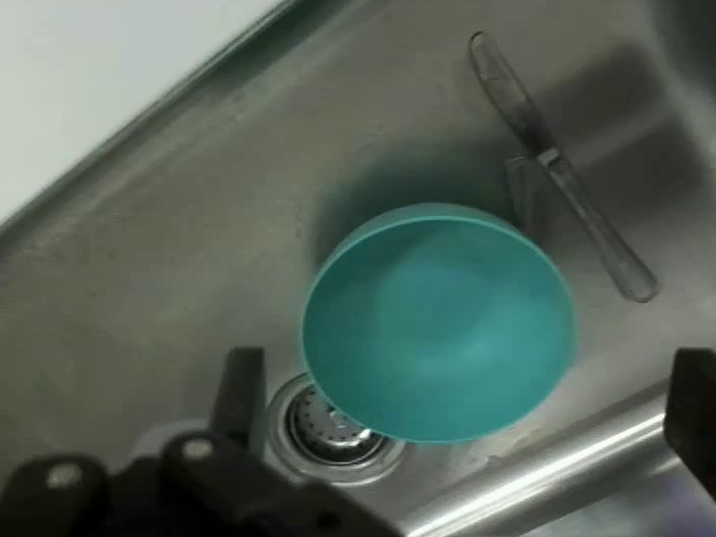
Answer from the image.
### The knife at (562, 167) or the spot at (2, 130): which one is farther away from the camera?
knife at (562, 167)

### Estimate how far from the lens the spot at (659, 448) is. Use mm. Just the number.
545

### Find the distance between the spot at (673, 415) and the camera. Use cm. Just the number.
16.2

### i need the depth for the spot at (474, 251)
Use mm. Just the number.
519

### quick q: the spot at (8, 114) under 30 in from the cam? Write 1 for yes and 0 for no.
1

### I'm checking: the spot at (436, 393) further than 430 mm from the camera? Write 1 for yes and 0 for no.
1

